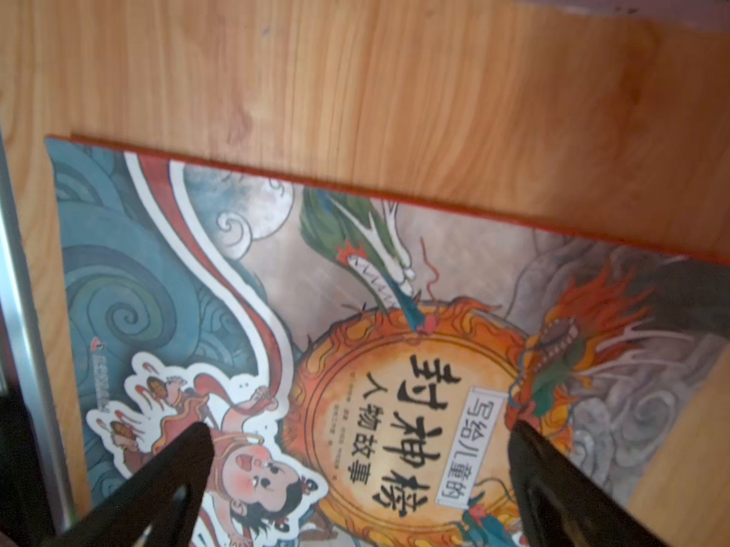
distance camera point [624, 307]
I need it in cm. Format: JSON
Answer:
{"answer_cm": 10.8}
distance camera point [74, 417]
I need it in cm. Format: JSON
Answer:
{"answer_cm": 14.2}
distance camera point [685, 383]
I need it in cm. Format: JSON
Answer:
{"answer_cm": 11.7}
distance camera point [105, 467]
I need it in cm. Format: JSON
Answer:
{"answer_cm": 14.6}
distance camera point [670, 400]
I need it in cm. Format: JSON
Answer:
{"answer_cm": 11.9}
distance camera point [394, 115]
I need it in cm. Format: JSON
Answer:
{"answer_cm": 9.7}
